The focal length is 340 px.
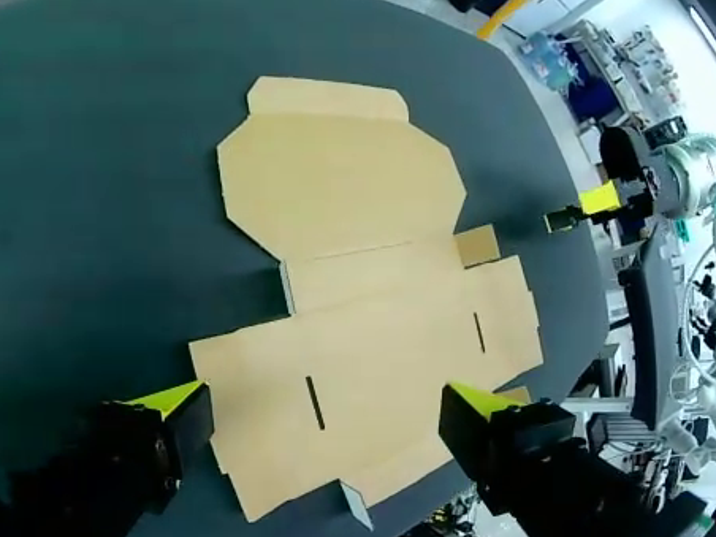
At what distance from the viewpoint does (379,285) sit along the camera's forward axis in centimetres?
28.4

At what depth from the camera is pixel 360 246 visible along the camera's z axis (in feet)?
0.93

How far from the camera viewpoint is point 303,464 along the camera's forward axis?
0.22 m

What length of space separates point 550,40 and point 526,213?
11.988ft

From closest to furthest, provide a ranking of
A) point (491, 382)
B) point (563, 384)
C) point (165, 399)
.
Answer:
point (165, 399) < point (491, 382) < point (563, 384)

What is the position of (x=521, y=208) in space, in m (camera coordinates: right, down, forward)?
(0.238, -0.086, 0.437)

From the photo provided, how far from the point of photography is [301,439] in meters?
0.22

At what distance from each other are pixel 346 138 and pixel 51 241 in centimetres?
27.1

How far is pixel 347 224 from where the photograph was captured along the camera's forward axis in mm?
283

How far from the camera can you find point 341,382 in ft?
0.81

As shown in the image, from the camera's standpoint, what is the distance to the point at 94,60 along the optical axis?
19.4 centimetres

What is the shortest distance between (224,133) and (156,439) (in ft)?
0.81

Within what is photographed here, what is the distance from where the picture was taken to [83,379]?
157 millimetres

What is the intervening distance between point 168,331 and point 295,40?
1.079 feet

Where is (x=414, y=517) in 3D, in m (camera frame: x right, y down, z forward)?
(0.060, 0.238, 0.254)

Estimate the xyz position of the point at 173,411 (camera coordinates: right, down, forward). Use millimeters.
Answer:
(-50, 40, 76)

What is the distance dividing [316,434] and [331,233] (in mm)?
161

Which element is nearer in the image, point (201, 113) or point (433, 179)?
point (201, 113)

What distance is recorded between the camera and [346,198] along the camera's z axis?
0.944 feet

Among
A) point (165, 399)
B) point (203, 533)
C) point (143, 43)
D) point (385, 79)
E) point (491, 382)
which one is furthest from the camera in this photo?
point (385, 79)

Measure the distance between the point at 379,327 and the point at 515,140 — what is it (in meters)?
0.42

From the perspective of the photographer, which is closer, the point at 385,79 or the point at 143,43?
the point at 143,43

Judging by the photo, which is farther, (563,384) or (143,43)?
(563,384)
